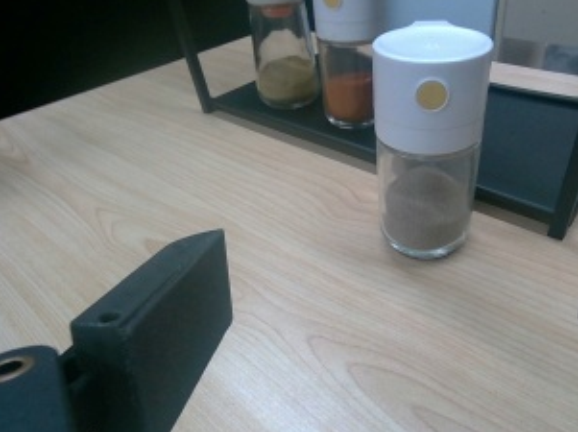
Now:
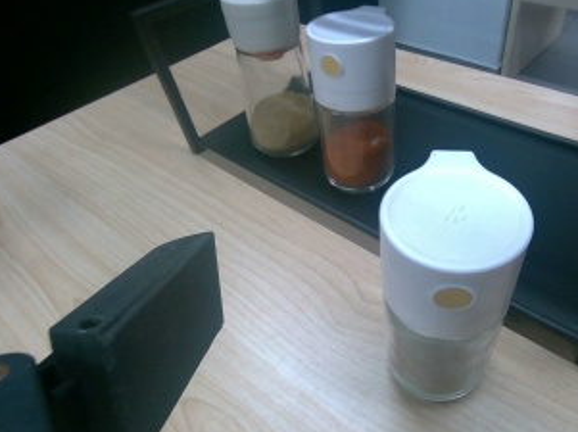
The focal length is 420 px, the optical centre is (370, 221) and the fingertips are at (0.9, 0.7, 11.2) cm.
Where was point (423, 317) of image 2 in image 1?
[408, 130]
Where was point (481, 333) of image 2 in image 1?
[460, 151]
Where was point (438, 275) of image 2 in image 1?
[419, 69]
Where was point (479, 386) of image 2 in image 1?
[462, 249]
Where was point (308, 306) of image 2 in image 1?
[309, 206]
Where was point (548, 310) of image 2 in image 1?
[519, 192]
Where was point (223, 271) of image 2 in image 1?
[232, 187]
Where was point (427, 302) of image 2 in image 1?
[411, 105]
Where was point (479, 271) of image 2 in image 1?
[451, 63]
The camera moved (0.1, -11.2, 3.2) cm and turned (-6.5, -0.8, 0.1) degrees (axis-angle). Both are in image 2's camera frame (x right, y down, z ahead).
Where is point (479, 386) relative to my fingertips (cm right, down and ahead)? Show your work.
In image 1: (462, 249)
Lens distortion: small
Corrected for the turn = (462, 249) rotated by (6.5, 0.8, -0.1) degrees = (468, 201)
Parallax in y = 201 - 386 = -185 px
Pixels from centre = 201 - 221 = -20 px
Depth = (focal length * move down - pixels from centre * move ahead) / parallax = (420 * (-11.2) - (-20) * 3.2) / (-185) = (-4704 - (-64)) / (-185) = -4640 / (-185) = 25.1 cm
Right of the camera: about 6.6 cm
Down from the camera: about 10.0 cm
Offset = (right, down, depth) - fingertips = (6.6, 10.0, 25.1) - (0.9, 0.7, 11.2) = (5.7, 9.3, 13.9) cm
Would the fingertips close on that exact spot? no
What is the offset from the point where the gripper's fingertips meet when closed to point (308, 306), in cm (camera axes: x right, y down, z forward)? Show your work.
In image 1: (309, 206)
Lens distortion: small
Corrected for the turn = (309, 206) rotated by (6.5, 0.8, -0.1) degrees = (314, 158)
Parallax in y = 158 - 306 = -148 px
Pixels from centre = 158 - 221 = -63 px
Depth = (focal length * move down - pixels from centre * move ahead) / parallax = (420 * (-11.2) - (-63) * 3.2) / (-148) = (-4704 - (-201.6)) / (-148) = -4502.4 / (-148) = 30.4 cm
Right of the camera = (x - centre x) * depth / focal length = (308 - 370) * 30.4 / 420 = -4.5 cm
Down from the camera = (y - centre y) * depth / focal length = (306 - 221) * 30.4 / 420 = 6.2 cm
Offset = (right, down, depth) - fingertips = (-4.5, 6.2, 30.4) - (0.9, 0.7, 11.2) = (-5.4, 5.5, 19.2) cm
Would the fingertips close on that exact spot? no
